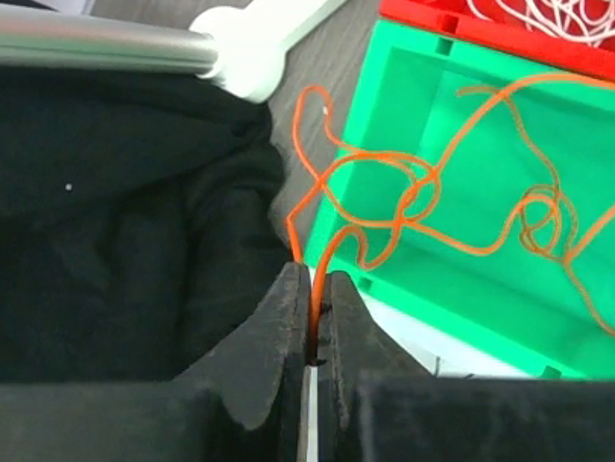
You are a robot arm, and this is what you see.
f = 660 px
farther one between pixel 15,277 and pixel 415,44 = pixel 15,277
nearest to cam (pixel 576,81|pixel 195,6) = pixel 576,81
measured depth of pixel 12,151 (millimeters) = 289
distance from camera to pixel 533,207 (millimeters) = 336
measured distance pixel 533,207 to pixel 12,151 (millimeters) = 252
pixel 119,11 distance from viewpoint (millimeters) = 469
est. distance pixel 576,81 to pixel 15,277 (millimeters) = 276
